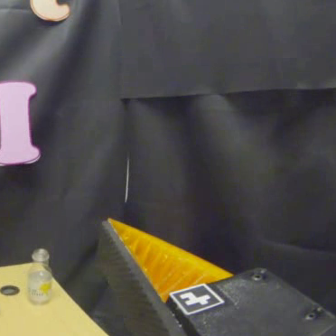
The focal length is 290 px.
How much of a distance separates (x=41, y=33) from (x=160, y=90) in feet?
1.539

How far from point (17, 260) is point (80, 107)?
0.674m

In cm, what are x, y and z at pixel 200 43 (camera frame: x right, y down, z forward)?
(12.6, -39.6, 78.7)

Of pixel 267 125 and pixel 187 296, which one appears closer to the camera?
pixel 187 296

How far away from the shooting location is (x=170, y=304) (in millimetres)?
91

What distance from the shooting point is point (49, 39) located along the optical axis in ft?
2.761

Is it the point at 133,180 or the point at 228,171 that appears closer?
the point at 228,171

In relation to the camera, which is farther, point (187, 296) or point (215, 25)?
point (215, 25)

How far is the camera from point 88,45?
950 millimetres

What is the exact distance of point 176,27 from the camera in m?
0.826

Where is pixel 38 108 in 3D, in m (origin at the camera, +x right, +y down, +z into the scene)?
(-0.417, -0.219, 0.856)

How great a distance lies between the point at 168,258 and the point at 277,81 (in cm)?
66.5

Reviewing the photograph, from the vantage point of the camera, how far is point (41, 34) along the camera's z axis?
32.41 inches

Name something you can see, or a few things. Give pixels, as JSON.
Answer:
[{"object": "small clear bottle", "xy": [39, 279]}]

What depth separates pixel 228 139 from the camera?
2.646 ft

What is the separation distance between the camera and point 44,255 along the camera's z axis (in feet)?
1.999

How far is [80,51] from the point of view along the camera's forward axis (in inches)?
36.69

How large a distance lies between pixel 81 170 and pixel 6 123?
0.333 metres
